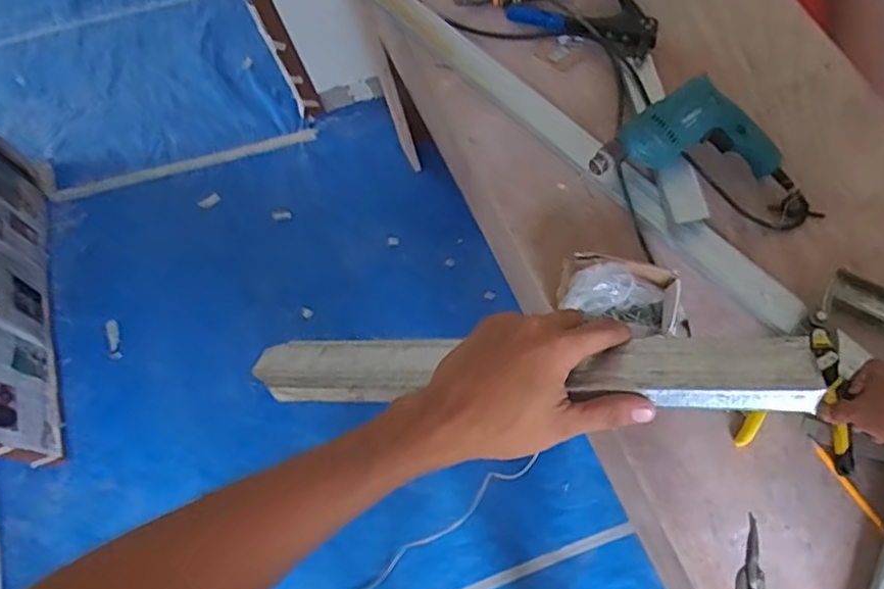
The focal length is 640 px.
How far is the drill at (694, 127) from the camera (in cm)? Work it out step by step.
Edges: (590, 160), (781, 166)
Actual size ≈ 26.2 cm
Apparent size = √((781 − 590)² + (166 − 160)²) = 191 px
Depth = focal length × actual size ÷ apparent size = 640 × 26.2 ÷ 191 = 87.8 cm
